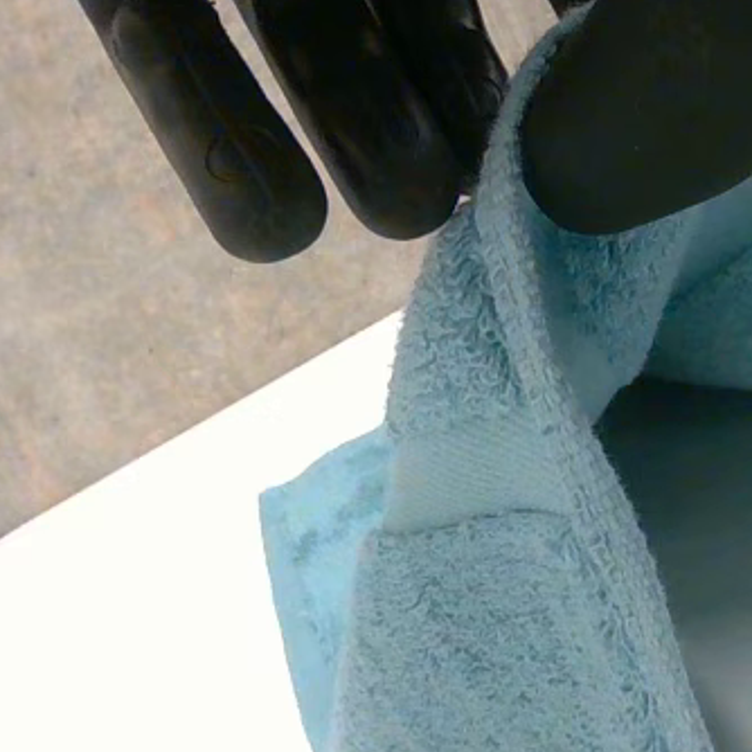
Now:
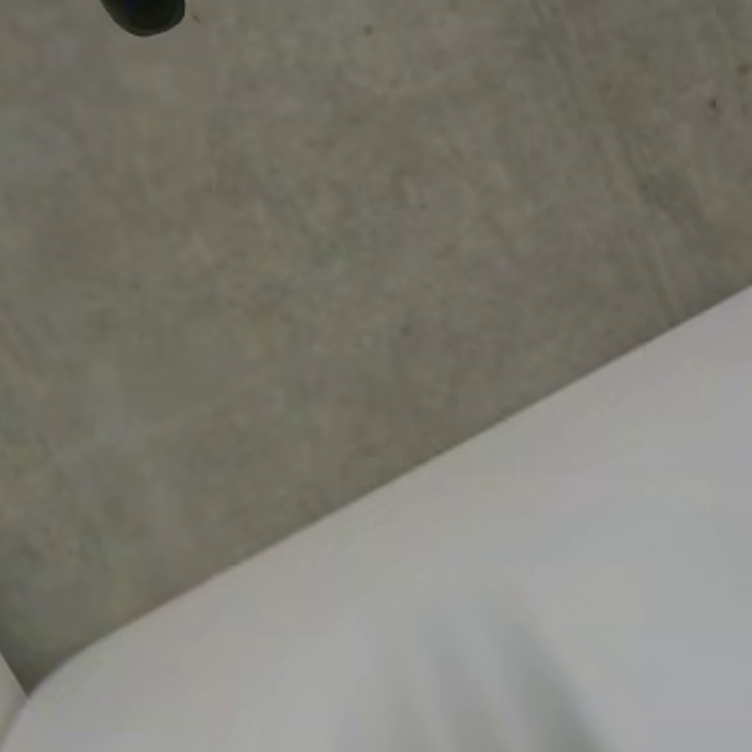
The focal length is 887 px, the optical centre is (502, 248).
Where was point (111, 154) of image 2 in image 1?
out of view
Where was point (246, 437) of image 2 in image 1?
[156, 323]
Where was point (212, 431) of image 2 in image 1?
[121, 317]
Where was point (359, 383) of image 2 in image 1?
[268, 266]
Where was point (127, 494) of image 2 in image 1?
[37, 382]
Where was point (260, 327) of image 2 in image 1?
[163, 212]
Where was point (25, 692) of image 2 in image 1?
out of view
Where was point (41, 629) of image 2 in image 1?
out of view
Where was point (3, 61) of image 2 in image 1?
out of view
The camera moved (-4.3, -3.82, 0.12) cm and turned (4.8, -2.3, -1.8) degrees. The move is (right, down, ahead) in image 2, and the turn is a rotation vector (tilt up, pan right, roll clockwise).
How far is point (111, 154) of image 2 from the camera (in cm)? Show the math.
In image 1: out of view, so can't triangulate
Estimated depth: about 62.3 cm
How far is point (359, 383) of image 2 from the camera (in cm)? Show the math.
In image 1: (268, 266)
Lens distortion: small
With the camera's turn undone = (268, 266) rotated by (-4.8, 2.3, 1.8) degrees = (303, 333)
Parallax in x = 303 - 359 = -56 px
Pixels from centre = 303 - 502 = -199 px
Depth = (focal length * move right - pixels from centre * move ahead) / parallax = (887 * (-4.3) - (-199) * 0.12) / (-56) = (-3814.1 - (-23.88)) / (-56) = -3790.22 / (-56) = 67.7 cm
